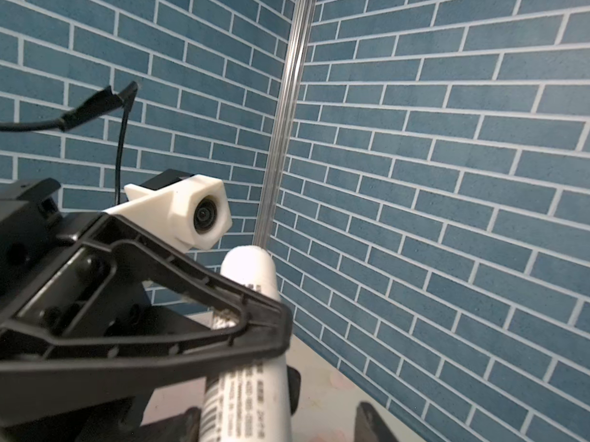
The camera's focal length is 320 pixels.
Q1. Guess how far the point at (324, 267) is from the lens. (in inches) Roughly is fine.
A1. 29 in

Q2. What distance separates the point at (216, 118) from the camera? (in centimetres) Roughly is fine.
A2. 71 cm

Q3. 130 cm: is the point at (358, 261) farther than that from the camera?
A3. No

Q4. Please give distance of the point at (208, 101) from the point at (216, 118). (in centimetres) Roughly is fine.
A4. 4 cm

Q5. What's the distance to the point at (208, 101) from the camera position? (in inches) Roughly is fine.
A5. 27 in

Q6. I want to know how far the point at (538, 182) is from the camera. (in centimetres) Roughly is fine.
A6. 48 cm

